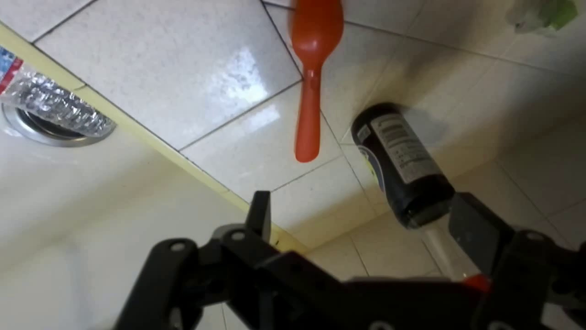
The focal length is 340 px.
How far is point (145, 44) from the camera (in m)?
0.181
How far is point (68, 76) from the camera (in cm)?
18.1
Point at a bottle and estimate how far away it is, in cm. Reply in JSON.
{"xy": [414, 184], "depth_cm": 24.0}
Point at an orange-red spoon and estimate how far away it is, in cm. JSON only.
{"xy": [318, 17], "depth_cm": 19.1}
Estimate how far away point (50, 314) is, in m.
0.537
